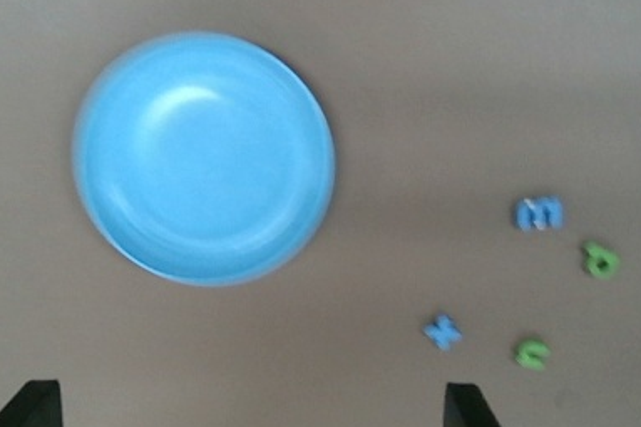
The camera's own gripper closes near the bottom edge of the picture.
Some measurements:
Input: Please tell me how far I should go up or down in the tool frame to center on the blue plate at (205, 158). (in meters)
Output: The up/down move of the end effector in its own frame that lines it up with the blue plate at (205, 158) is 0.043 meters up.
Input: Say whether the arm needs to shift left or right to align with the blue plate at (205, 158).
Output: The blue plate at (205, 158) is positioned to the gripper's left.
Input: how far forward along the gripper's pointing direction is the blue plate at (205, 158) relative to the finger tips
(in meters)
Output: In the pointing direction, the distance still to close between the jaws and the blue plate at (205, 158) is 0.371 meters.
